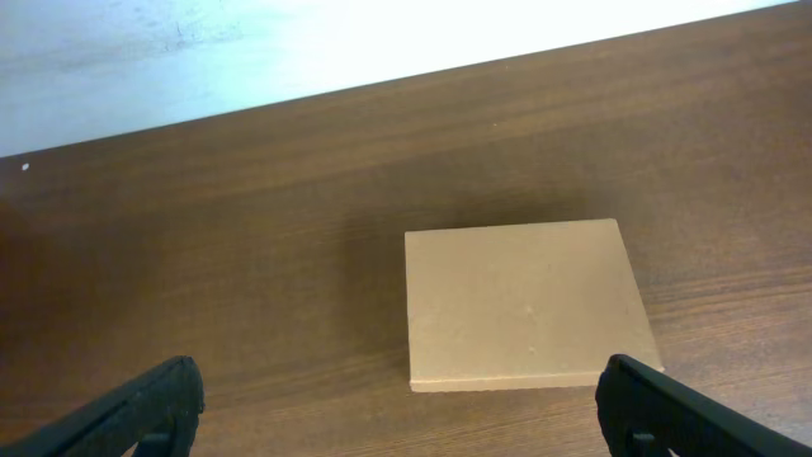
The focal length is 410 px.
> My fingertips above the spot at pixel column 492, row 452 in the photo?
Yes
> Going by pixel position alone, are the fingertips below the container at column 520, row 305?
Yes
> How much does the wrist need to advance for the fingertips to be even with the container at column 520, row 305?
21.6 cm
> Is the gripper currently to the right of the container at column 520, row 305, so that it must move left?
No
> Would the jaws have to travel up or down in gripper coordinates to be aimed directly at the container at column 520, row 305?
Down
